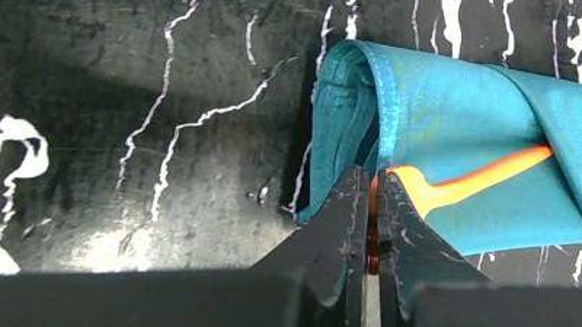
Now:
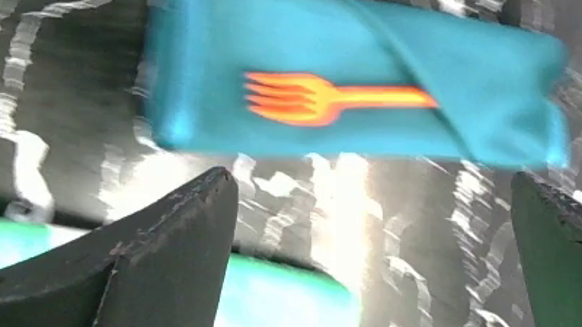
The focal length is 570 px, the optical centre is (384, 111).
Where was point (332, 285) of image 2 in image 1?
out of view
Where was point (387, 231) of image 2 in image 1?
hidden
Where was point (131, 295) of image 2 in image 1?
on the gripper
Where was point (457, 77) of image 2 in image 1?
out of view
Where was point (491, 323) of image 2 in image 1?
out of view
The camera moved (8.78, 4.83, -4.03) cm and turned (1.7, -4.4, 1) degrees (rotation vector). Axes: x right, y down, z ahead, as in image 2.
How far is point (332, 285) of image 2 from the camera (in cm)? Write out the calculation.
Match in image 1: out of view, so can't triangulate
Estimated depth ≈ 29.1 cm
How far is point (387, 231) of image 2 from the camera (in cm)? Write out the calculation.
Match in image 1: hidden, so can't triangulate
Estimated depth ≈ 33.0 cm
